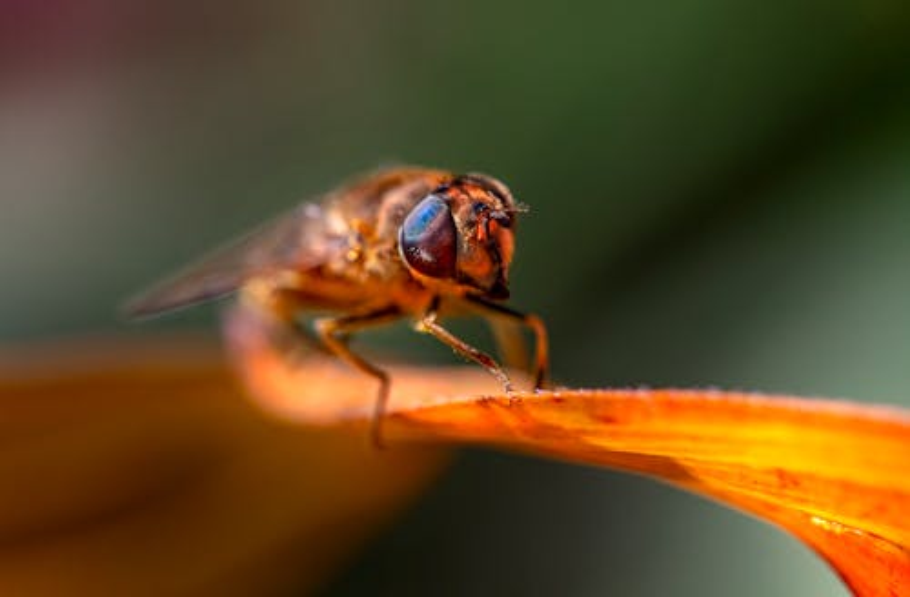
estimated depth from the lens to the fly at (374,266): 6.0 centimeters
